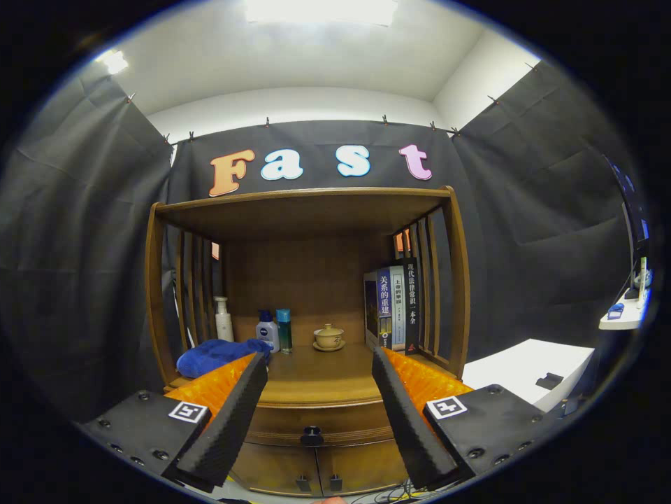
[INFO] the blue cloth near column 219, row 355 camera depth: 36.9cm
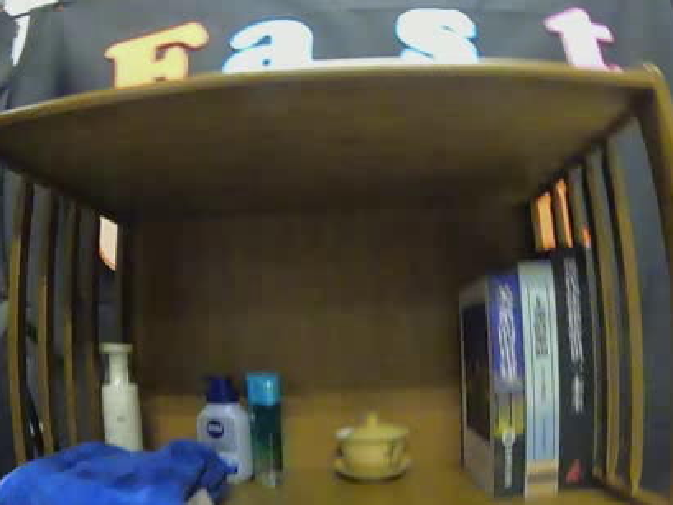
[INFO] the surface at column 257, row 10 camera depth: 141.7cm
